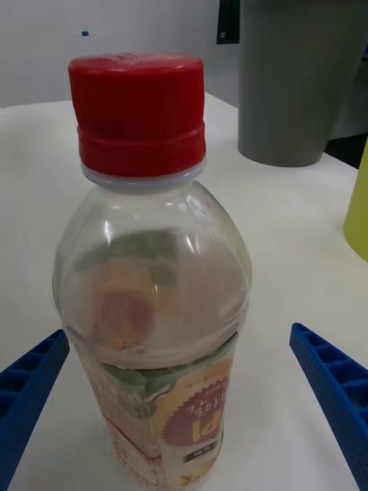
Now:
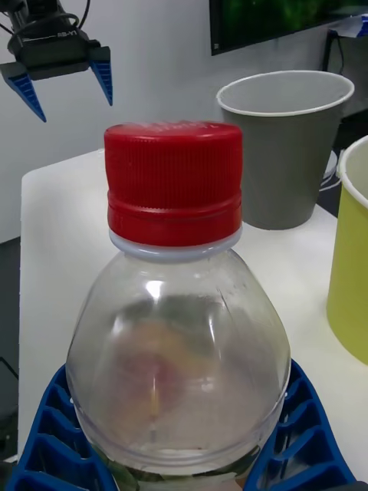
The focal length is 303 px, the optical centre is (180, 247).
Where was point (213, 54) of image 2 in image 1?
[217, 43]
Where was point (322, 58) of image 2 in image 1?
hidden
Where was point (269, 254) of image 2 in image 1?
[276, 184]
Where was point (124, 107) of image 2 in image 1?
hidden
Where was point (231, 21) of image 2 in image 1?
[238, 14]
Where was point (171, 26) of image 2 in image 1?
[177, 14]
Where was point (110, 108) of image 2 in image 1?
hidden
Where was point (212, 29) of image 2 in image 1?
[219, 17]
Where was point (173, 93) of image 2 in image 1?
hidden
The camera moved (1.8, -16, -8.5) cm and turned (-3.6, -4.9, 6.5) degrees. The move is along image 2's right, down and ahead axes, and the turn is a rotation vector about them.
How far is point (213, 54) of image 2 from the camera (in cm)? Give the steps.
Match in image 1: (217, 43)
Lens distortion: too large to triangulate
Estimated depth ≈ 144.9 cm
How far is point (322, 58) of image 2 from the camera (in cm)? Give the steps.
Match in image 1: hidden, so can't triangulate
Estimated depth ≈ 212.7 cm
